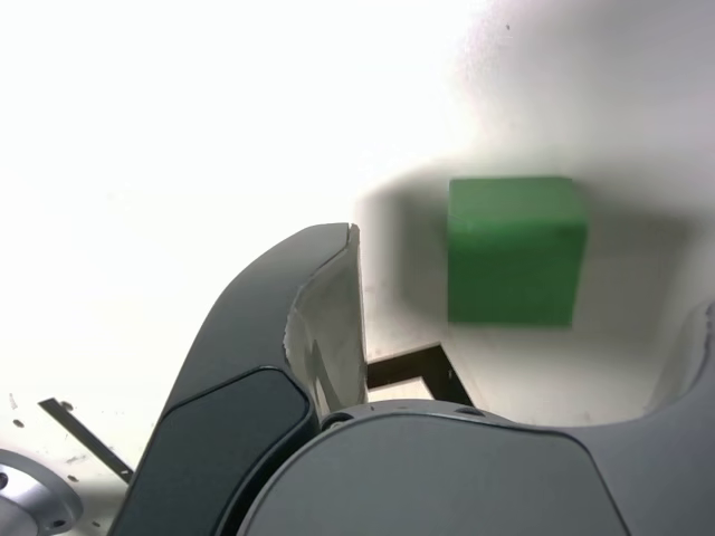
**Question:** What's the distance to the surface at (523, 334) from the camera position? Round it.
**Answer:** Approximately 19 cm.

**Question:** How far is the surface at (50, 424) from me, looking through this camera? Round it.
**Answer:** Approximately 32 cm.

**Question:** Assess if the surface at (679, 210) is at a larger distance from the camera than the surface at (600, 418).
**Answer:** Nope.

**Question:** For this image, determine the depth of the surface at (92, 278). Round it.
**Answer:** Approximately 23 cm.

